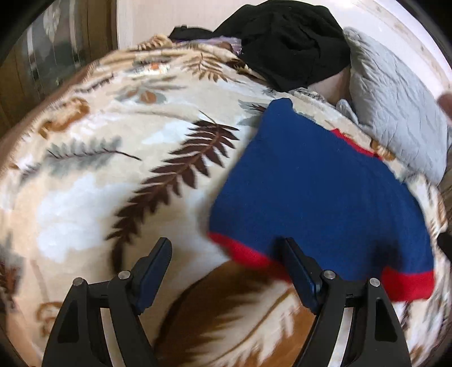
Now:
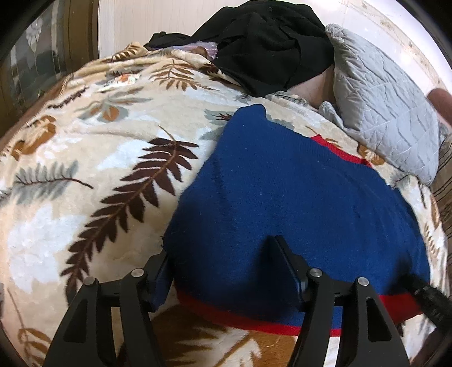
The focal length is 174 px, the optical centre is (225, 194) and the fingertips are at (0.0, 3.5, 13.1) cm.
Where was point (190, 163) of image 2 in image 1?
[233, 143]
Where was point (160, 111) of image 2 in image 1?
[198, 98]
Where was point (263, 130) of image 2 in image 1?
[293, 121]
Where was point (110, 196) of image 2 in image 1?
[161, 166]
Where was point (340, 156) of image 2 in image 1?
[355, 149]
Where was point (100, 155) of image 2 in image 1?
[145, 132]
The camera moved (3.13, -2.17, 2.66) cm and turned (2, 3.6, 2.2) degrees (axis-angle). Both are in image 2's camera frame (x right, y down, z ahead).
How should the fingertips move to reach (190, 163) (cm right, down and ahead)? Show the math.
Match in image 1: (233, 143)
Lens distortion: small
Corrected for the turn = (233, 143) rotated by (-2, -3.6, -2.2) degrees = (220, 150)
Parallax in x = 220 − 190 = 30 px
Pixels from centre = 220 − 225 = -5 px
Depth = (focal length × move right − pixels from centre × move ahead) / parallax = (174 × 3.13 − (-5) × 2.66) / 30 = (544.62 − (-13.3)) / 30 = 557.92 / 30 = 18.6 cm
Right of the camera = (x − centre x) × depth / focal length = (190 − 225) × 18.6 / 174 = -3.7 cm
Down from the camera = (y − centre y) × depth / focal length = (163 − 194) × 18.6 / 174 = -3.3 cm
Offset = (right, down, depth) − fingertips = (-3.7, -3.3, 18.6) − (0.0, 3.5, 13.1) = (-3.7, -6.8, 5.5) cm
If I closed now, would that point be between the fingertips? no
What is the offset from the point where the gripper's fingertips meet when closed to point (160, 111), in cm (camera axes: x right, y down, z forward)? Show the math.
Match in image 1: (198, 98)
Lens distortion: too large to triangulate
Depth by eye ≈ 22.9 cm
Right of the camera ≈ -9.7 cm
Down from the camera ≈ -12.5 cm
Offset = (right, down, depth) − fingertips = (-9.7, -12.5, 22.9) − (0.0, 3.5, 13.1) = (-9.7, -16.0, 9.8) cm
If I closed now, would that point be between the fingertips? no
